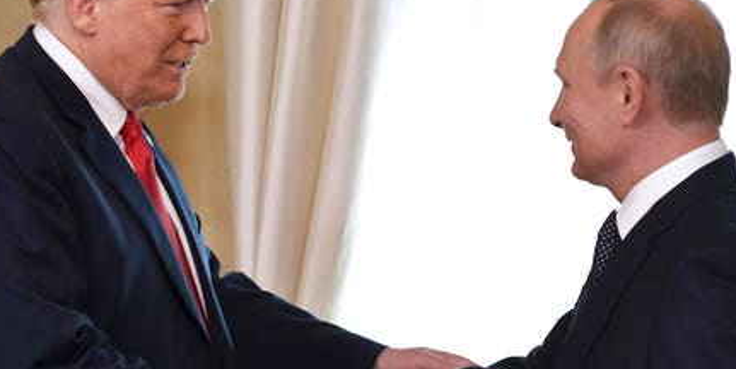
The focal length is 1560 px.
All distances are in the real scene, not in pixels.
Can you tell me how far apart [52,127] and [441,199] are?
1.54 m

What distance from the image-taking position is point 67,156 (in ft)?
7.61

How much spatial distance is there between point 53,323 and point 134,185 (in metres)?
0.30

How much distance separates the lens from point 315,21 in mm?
3742

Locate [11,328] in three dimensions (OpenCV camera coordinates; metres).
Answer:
(-0.50, 0.20, 2.21)

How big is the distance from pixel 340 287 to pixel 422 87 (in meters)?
0.52

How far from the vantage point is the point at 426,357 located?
10.0ft

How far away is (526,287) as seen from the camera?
11.9 feet

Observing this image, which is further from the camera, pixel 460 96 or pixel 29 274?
pixel 460 96

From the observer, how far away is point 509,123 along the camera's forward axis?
3629 mm

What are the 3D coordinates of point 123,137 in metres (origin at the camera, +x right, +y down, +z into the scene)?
(-0.40, -0.08, 2.57)

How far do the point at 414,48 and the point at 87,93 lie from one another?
1.35 meters

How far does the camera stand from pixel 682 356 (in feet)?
6.42

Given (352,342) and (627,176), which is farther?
(352,342)

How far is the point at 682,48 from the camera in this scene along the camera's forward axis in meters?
2.11

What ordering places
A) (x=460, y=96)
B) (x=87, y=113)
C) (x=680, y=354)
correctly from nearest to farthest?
(x=680, y=354) < (x=87, y=113) < (x=460, y=96)

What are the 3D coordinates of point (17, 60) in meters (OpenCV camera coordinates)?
(-0.54, -0.19, 2.42)

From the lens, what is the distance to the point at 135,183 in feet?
7.99

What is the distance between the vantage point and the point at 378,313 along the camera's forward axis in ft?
12.4

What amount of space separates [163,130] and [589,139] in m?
1.96

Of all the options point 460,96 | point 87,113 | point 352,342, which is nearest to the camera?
point 87,113

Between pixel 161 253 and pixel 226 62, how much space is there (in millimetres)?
1512

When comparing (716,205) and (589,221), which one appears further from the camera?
(589,221)
